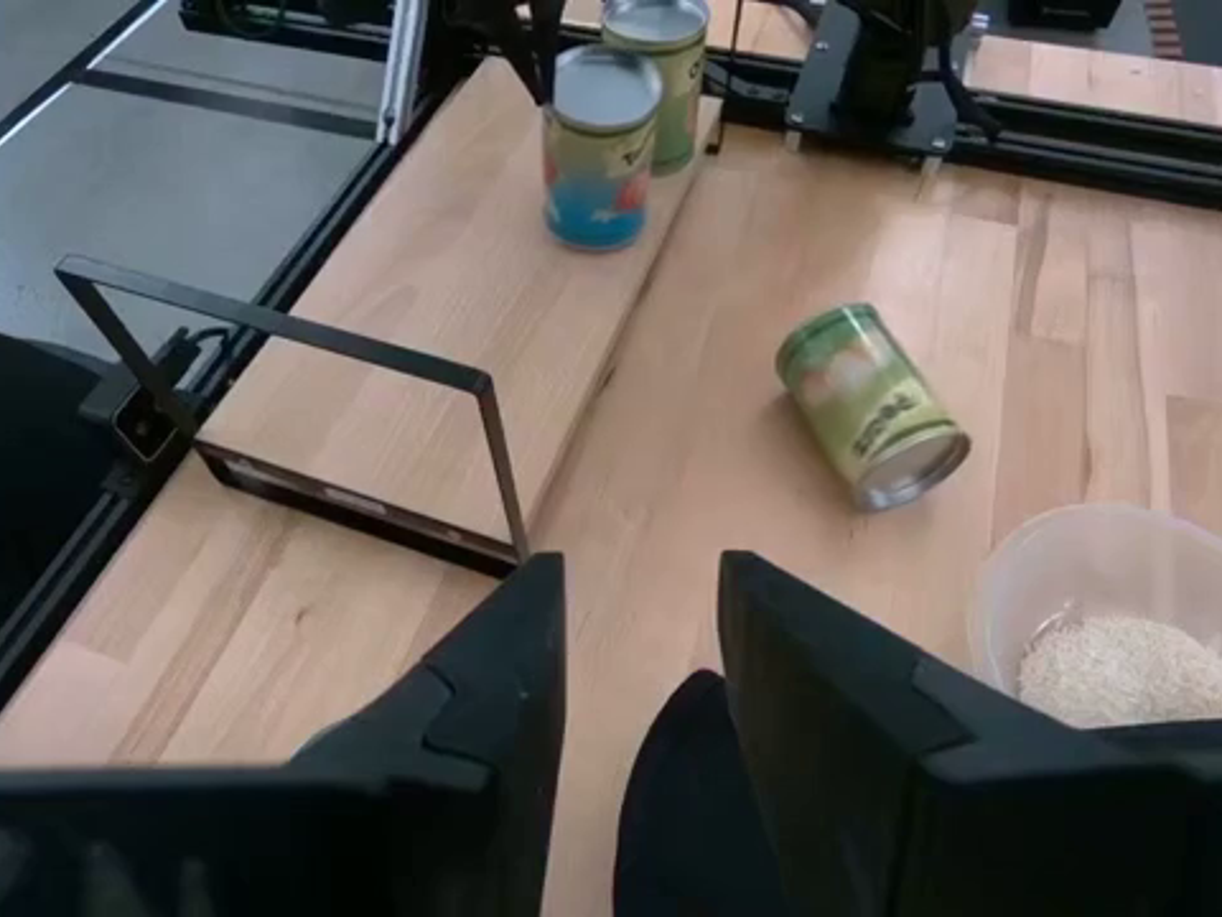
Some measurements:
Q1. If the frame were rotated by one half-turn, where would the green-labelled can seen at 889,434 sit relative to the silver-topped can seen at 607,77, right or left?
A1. Left

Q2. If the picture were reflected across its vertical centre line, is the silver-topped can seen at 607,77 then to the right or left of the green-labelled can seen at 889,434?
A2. Right

